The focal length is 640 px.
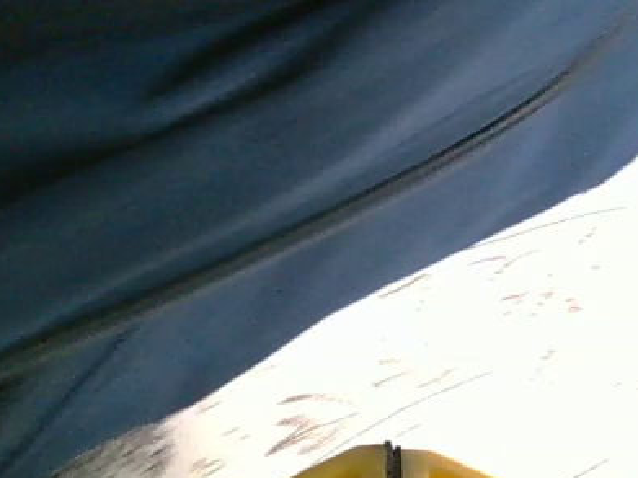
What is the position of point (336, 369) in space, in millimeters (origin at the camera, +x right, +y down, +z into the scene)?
(5, 37, 178)

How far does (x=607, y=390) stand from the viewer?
0.642ft

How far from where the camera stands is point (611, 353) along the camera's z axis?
20.2cm

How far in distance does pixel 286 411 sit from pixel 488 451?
0.06 meters

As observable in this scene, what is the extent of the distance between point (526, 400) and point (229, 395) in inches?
3.49

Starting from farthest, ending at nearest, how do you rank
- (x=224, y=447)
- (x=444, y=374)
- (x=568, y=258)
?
1. (x=568, y=258)
2. (x=444, y=374)
3. (x=224, y=447)

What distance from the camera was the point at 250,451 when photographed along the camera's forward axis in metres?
0.16

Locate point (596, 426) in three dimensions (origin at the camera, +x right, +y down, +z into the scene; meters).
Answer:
(0.086, 0.059, 0.190)

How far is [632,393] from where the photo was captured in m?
0.20

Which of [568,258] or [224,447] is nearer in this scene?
[224,447]

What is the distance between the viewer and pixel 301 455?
16.6 cm

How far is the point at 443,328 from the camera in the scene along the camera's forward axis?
191 millimetres

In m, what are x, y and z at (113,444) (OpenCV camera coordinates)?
(-0.049, 0.050, 0.157)

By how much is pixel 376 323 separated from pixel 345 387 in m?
0.02

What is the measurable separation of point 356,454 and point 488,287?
12.4cm

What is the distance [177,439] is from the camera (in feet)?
0.53

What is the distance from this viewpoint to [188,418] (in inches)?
6.43

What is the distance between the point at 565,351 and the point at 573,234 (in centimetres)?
4.4

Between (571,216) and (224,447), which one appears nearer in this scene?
(224,447)

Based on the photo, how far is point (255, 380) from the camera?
0.562 ft

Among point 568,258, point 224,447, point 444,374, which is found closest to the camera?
point 224,447

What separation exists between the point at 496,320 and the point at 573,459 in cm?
4.7
